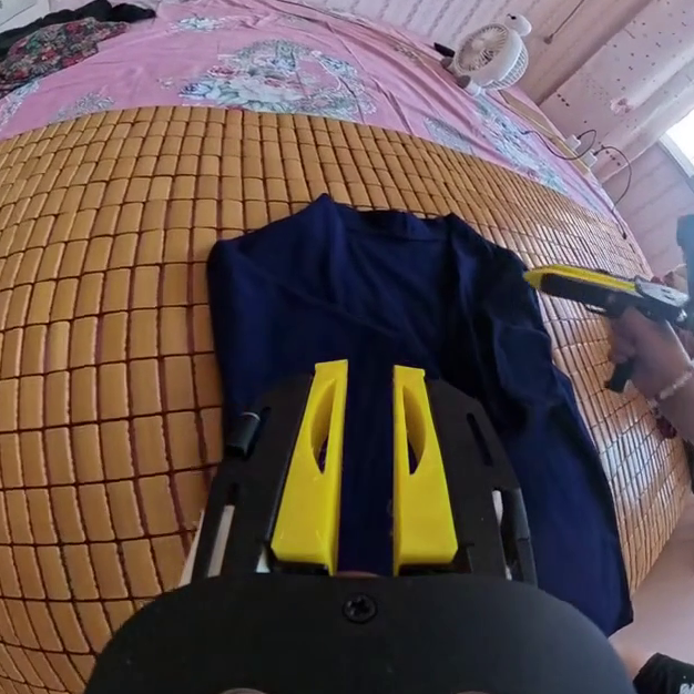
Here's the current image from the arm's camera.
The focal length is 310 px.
- So how far away from us is pixel (102,263) in this picture?
- ~22.8 cm
- Which one is farther, camera-wise: pixel (438,122) or pixel (517,155)?
- pixel (517,155)
- How much farther than pixel (282,492) is pixel (215,288) from the camera?
- ~17.8 cm
- Could you estimate how far pixel (449,526) is from the camera?
- ~6.2 cm
- How far is pixel (558,555) from me, looking through this camera?
- ~24.5 cm
- Pixel (449,526) to pixel (438,122), how far?
- ~74.2 cm
